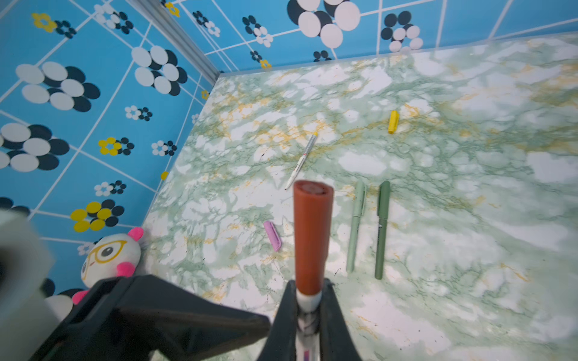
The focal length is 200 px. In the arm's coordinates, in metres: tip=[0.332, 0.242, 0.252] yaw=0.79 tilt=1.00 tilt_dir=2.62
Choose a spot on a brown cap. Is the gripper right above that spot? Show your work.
Brown cap: pixel (310, 241)
Going straight down, the gripper lands at: (365, 288)
Offset right in the image ≈ 0.016 m (as if seen from straight overhead; perspective puts the point's pixel left of the landing spot)
Offset up in the image ≈ 0.013 m
Image right, in the arm's axes = (cos(yaw), sin(yaw)) = (cos(0.79), sin(0.79)) = (0.704, 0.710)
Image up, in the arm's axes = (-sin(yaw), cos(yaw)) = (-0.710, 0.704)
Move = offset right * image right + offset up * image up = 0.016 * (0.704, 0.710) + 0.013 * (-0.710, 0.704) = (0.002, 0.021) m
New position = tip + move = (0.332, 0.242) + (0.002, 0.021) = (0.334, 0.263) m
Length of the move = sqrt(0.002^2 + 0.021^2) = 0.021 m
Lined up (within 0.02 m)? 0.021 >= 0.02, so no
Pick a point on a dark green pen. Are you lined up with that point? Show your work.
Dark green pen: pixel (381, 229)
Going straight down, the gripper lands at: (365, 288)
Offset right in the image ≈ 0.035 m
Offset up in the image ≈ 0.073 m
Image right, in the arm's axes = (cos(yaw), sin(yaw)) = (cos(0.79), sin(0.79)) = (0.704, 0.710)
Image up, in the arm's axes = (-sin(yaw), cos(yaw)) = (-0.710, 0.704)
Move = offset right * image right + offset up * image up = 0.035 * (0.704, 0.710) + 0.073 * (-0.710, 0.704) = (-0.027, 0.076) m
New position = tip + move = (0.332, 0.242) + (-0.027, 0.076) = (0.305, 0.318) m
Length of the move = sqrt((-0.027)^2 + 0.076^2) = 0.081 m
Lined up (within 0.02 m)? 0.081 >= 0.02, so no
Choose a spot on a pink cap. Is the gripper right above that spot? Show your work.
Pink cap: pixel (273, 235)
Going straight down, the gripper lands at: (365, 288)
Offset right in the image ≈ -0.153 m
Offset up in the image ≈ 0.082 m
Image right, in the arm's axes = (cos(yaw), sin(yaw)) = (cos(0.79), sin(0.79)) = (0.704, 0.710)
Image up, in the arm's axes = (-sin(yaw), cos(yaw)) = (-0.710, 0.704)
Move = offset right * image right + offset up * image up = -0.153 * (0.704, 0.710) + 0.082 * (-0.710, 0.704) = (-0.166, -0.051) m
New position = tip + move = (0.332, 0.242) + (-0.166, -0.051) = (0.166, 0.191) m
Length of the move = sqrt((-0.166)^2 + (-0.051)^2) = 0.174 m
Lined up (within 0.02 m)? 0.174 >= 0.02, so no
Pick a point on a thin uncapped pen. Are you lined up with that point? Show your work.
Thin uncapped pen: pixel (301, 161)
Going straight down, the gripper lands at: (365, 288)
Offset right in the image ≈ -0.095 m
Offset up in the image ≈ 0.217 m
Image right, in the arm's axes = (cos(yaw), sin(yaw)) = (cos(0.79), sin(0.79)) = (0.704, 0.710)
Image up, in the arm's axes = (-sin(yaw), cos(yaw)) = (-0.710, 0.704)
Move = offset right * image right + offset up * image up = -0.095 * (0.704, 0.710) + 0.217 * (-0.710, 0.704) = (-0.221, 0.085) m
New position = tip + move = (0.332, 0.242) + (-0.221, 0.085) = (0.111, 0.327) m
Length of the move = sqrt((-0.221)^2 + 0.085^2) = 0.237 m
Lined up (within 0.02 m)? 0.237 >= 0.02, so no
